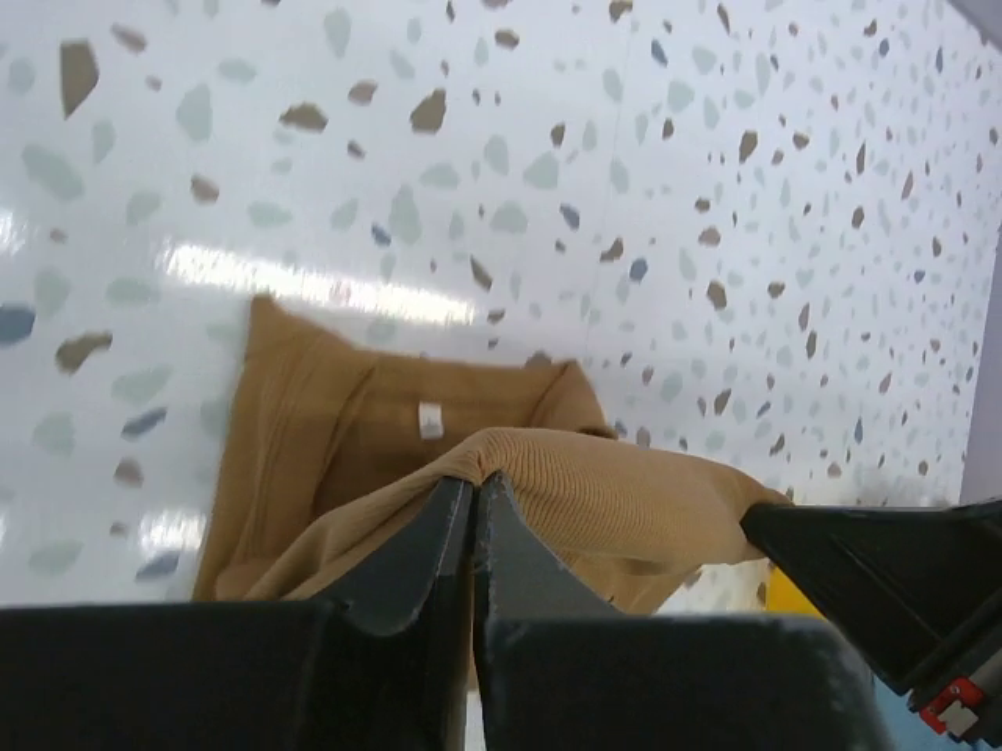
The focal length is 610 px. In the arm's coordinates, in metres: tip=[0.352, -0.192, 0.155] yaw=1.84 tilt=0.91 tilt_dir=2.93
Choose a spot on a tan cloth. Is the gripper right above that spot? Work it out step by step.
Tan cloth: pixel (329, 452)
Where the gripper would land: (330, 420)
Offset right in the picture ≈ -0.001 m
Offset up in the picture ≈ -0.014 m
Picture right, in the arm's axes = (cos(yaw), sin(yaw)) = (cos(1.84), sin(1.84)) = (-0.266, 0.964)
Picture up, in the arm's axes = (-sin(yaw), cos(yaw)) = (-0.964, -0.266)
Move = offset right × picture right + offset up × picture up = -0.001 × (-0.266, 0.964) + (-0.014) × (-0.964, -0.266) = (0.014, 0.003) m
New position = tip + move = (0.352, -0.192) + (0.014, 0.003) = (0.366, -0.189) m
Length of the move = √(0.014² + 0.003²) = 0.014 m
Lined up (within 0.02 m)? 0.014 < 0.02, so yes
